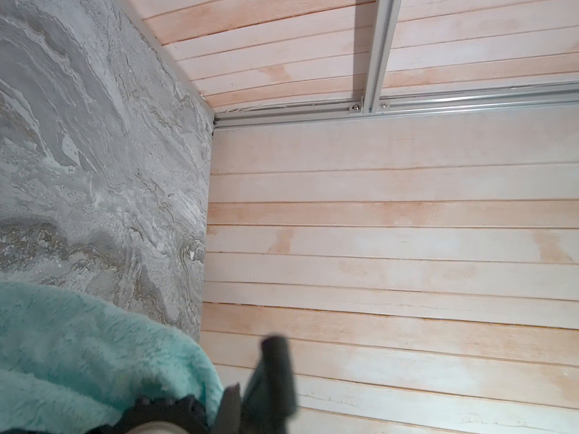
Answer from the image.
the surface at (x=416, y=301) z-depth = 74 cm.
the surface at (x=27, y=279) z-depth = 29 cm.
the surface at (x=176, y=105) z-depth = 58 cm.
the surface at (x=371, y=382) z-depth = 73 cm.
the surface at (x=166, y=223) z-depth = 55 cm.
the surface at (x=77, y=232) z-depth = 35 cm.
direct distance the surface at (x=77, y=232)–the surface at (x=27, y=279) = 7 cm.
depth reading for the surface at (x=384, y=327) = 74 cm.
